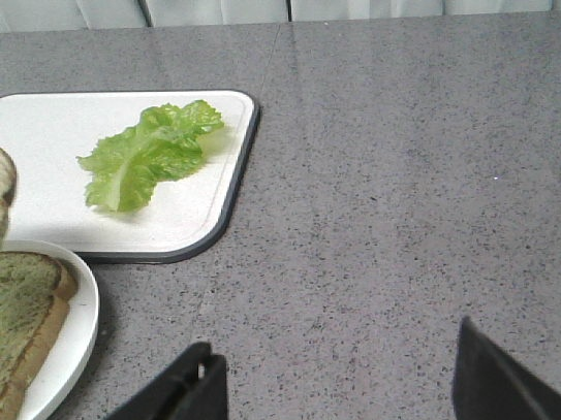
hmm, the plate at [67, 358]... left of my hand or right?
Looks like left.
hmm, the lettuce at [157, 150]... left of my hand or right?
Looks like left.
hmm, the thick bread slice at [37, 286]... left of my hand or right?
Looks like left.
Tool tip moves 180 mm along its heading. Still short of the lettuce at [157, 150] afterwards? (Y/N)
Y
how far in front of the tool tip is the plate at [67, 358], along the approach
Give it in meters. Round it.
I'd say 0.18 m.
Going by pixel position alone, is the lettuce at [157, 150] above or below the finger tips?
In the photo, the lettuce at [157, 150] is above the finger tips.
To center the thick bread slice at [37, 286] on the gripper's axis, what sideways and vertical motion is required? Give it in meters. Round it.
The gripper should go 0.20 m left and 0.08 m down.
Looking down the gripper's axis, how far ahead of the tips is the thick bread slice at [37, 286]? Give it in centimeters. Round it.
21 cm in the pointing direction.
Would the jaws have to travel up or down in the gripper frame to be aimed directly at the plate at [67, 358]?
To aim directly at the plate at [67, 358], the end effector must shift, in its own frame, down.
